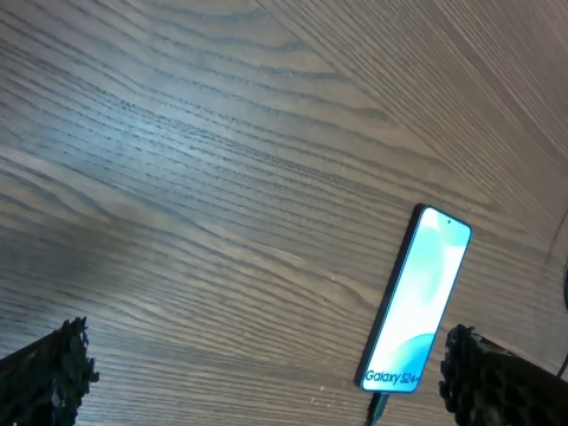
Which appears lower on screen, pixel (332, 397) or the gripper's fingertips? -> pixel (332, 397)
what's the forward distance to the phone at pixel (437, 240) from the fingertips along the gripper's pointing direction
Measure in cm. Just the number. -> 20.3
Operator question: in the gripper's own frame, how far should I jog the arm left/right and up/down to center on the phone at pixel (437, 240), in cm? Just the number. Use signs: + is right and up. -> 13.7, -8.6
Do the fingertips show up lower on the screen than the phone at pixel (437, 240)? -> yes
